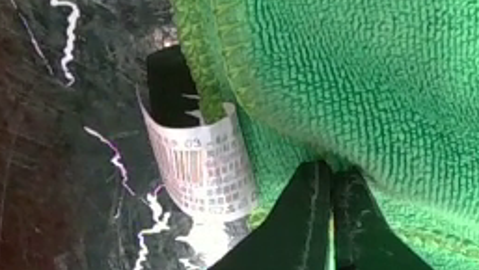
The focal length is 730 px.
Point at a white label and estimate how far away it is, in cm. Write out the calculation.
Pixel: (198, 157)
Endpoints: (160, 172), (245, 149)
Apparent span = √((245 − 160)² + (172 − 149)²) = 88 px
Real span ≈ 1.8 cm
Depth = focal length × real span ÷ apparent span = 730 × 1.8 ÷ 88 = 14.9 cm
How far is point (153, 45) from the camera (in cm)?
13.8
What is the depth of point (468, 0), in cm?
12.7
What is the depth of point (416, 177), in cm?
14.3
